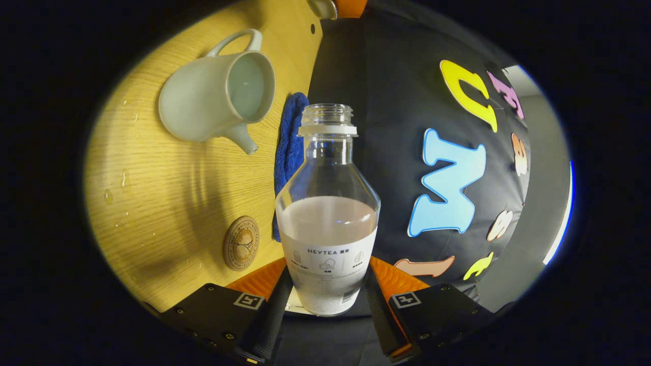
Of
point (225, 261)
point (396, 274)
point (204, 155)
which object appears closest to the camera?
point (396, 274)

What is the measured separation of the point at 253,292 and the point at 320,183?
0.09 m

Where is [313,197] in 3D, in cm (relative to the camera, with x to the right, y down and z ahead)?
(-0.6, 0.6, 7.5)

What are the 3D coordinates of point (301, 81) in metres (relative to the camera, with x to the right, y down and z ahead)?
(-0.071, -0.345, 0.366)

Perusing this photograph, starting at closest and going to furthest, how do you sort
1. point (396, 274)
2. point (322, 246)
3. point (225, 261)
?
point (322, 246)
point (396, 274)
point (225, 261)

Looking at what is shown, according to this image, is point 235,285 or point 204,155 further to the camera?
point 204,155

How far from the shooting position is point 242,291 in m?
0.07

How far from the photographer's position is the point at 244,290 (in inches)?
2.80

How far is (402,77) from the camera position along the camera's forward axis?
369 mm

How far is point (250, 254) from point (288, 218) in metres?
0.25

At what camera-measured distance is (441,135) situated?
393 mm

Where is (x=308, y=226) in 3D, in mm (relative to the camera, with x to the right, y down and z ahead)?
(-8, 20, 71)

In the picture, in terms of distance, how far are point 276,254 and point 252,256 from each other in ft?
0.43

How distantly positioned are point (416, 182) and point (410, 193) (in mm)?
45

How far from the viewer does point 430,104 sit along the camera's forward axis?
37.6 cm

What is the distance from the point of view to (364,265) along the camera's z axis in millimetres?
87

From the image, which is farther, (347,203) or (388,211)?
(388,211)

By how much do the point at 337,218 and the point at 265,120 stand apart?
0.27 meters

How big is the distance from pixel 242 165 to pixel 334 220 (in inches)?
8.09

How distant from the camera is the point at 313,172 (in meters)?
0.08

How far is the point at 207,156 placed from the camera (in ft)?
0.48

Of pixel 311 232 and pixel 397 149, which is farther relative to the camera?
pixel 397 149

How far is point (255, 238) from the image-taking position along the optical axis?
0.894 feet
